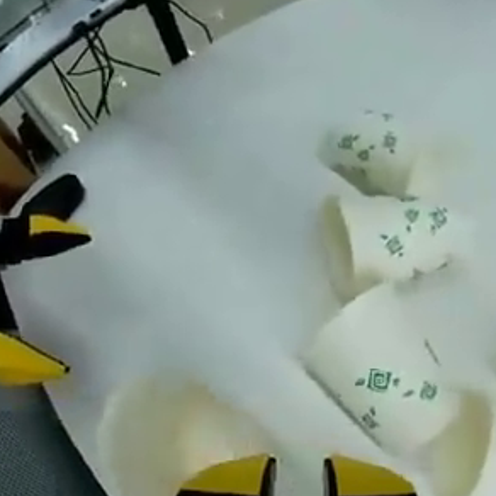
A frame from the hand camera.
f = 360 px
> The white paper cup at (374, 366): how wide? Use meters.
About 0.060 meters.
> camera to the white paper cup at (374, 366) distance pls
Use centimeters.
About 17.4 centimeters.
